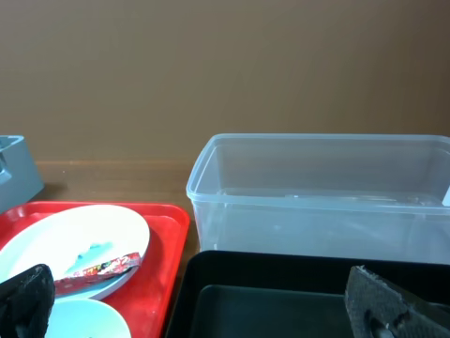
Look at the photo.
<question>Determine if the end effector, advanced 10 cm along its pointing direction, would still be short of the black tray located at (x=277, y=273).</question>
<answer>Yes</answer>
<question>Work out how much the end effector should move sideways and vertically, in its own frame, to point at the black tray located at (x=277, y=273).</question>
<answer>8.0 cm right, 15.9 cm down</answer>
